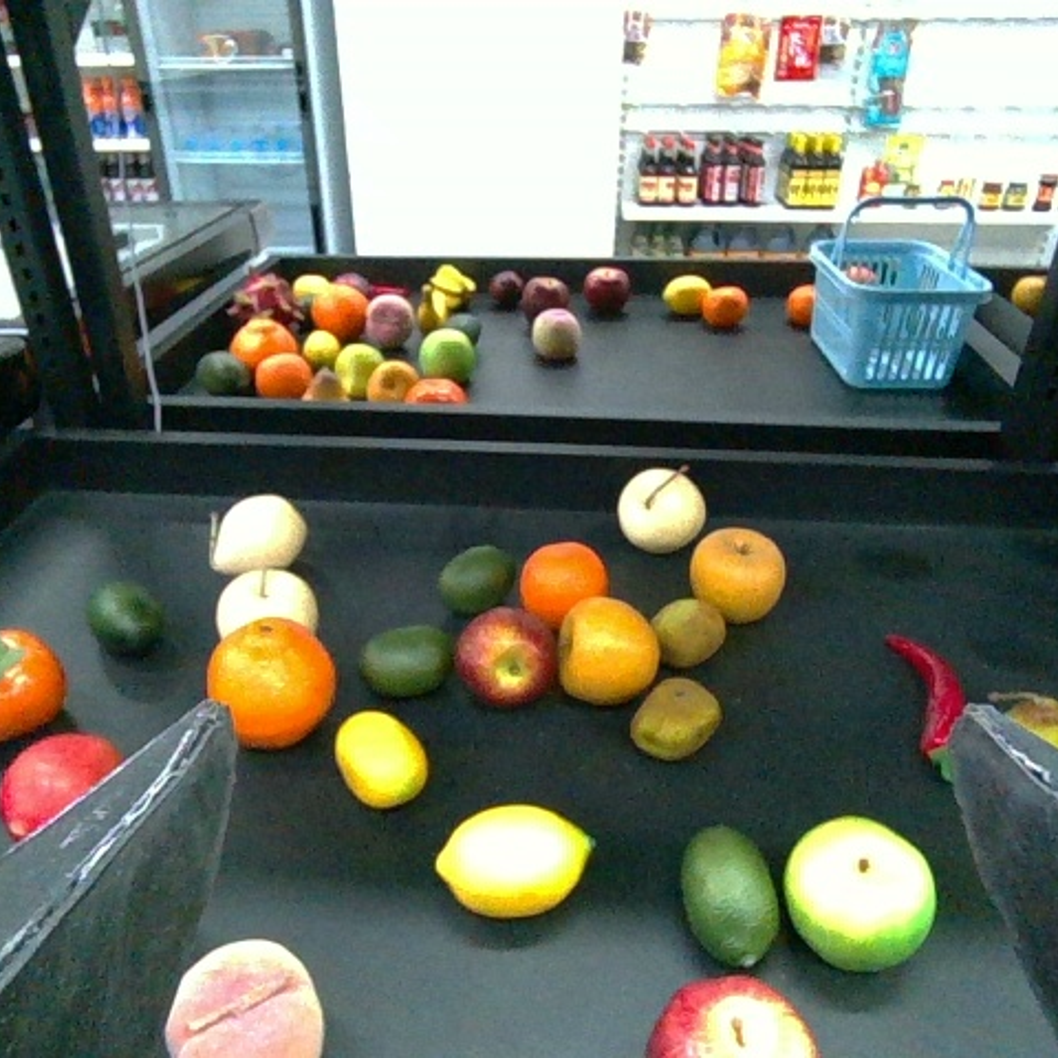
**If x increases rightward in the image, is the image x of the smaller yellow fruit @ column 382, row 757 minus the image x of the dark green avocado negative or positive?**
negative

**Suppose the robot wants the dark green avocado dead centre in its view. Should it rotate the camera left or right?**
right

